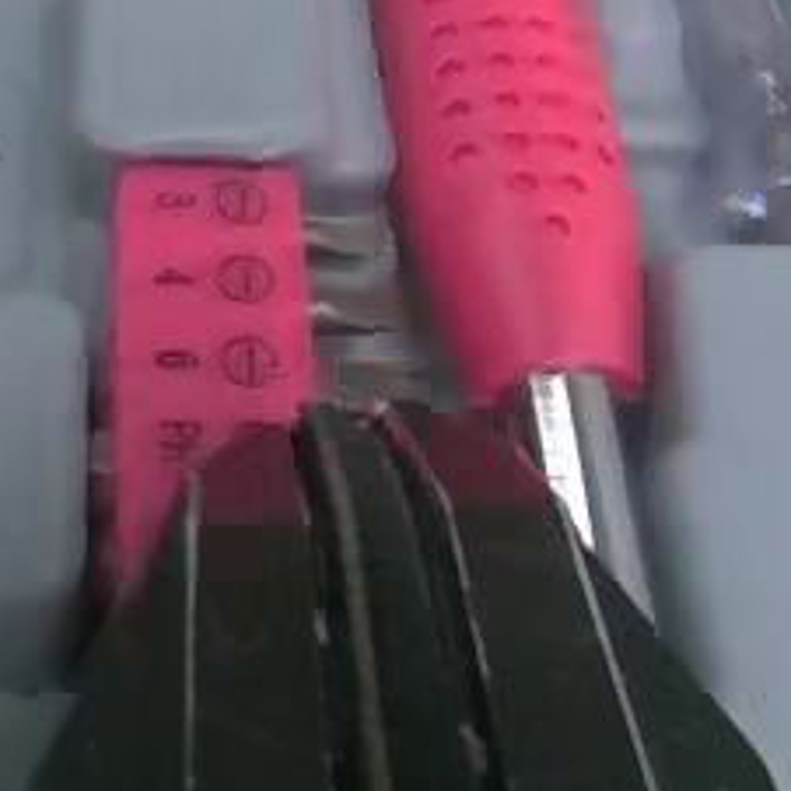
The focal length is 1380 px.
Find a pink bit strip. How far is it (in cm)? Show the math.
Position in the image: (187, 250)
Endpoints: (106, 372), (313, 372)
Size in the image = 313 - 106 = 207 px
Physical size ≈ 1.6 cm
Depth = focal length · physical size / size in the image = 1380 · 1.6 / 207 = 10.7 cm
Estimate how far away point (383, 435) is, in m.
0.09
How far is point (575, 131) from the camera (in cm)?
12.1
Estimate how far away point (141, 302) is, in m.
0.11
